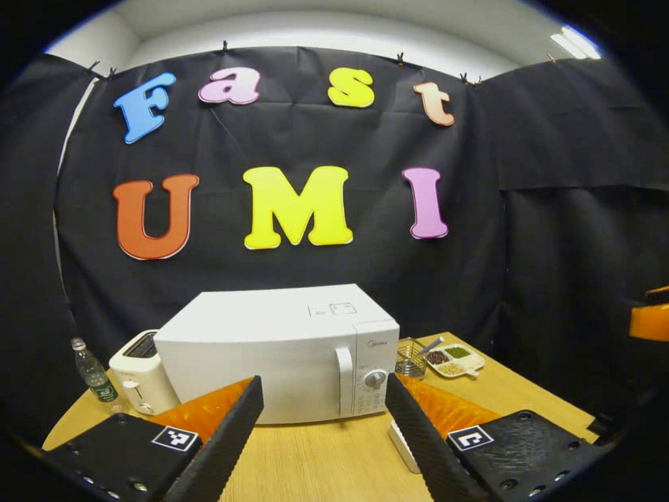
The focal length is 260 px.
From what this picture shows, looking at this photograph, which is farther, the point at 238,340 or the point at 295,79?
the point at 295,79

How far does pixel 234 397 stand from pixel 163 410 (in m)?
0.44

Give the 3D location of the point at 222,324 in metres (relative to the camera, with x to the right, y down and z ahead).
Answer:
(-0.182, 0.132, 0.371)

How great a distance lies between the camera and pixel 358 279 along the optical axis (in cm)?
83.3

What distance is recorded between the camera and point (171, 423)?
0.225 ft

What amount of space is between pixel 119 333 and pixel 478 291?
1.36 metres

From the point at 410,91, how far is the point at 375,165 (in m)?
0.46

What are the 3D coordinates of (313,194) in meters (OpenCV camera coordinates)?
(-0.066, -0.205, 0.801)

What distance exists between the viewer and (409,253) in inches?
33.77

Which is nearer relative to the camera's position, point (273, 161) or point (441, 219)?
point (273, 161)

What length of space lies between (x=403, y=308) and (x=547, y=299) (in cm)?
64.0

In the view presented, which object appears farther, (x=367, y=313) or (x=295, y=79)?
(x=295, y=79)

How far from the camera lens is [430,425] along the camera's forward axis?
0.249 ft

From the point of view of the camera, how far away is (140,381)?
12.09 inches

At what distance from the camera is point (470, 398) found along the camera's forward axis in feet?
1.36

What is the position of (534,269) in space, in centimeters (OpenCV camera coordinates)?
(79.7, 6.8, 79.5)

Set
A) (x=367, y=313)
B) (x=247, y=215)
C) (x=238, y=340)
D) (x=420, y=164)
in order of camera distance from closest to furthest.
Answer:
(x=238, y=340) < (x=367, y=313) < (x=247, y=215) < (x=420, y=164)

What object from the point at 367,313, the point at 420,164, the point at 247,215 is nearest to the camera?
the point at 367,313

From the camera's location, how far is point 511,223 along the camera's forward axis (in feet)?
2.84

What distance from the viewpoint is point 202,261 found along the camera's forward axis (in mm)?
707

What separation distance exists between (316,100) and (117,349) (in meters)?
1.23

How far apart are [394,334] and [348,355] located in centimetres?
8.0

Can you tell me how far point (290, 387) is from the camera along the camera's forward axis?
35.2 cm
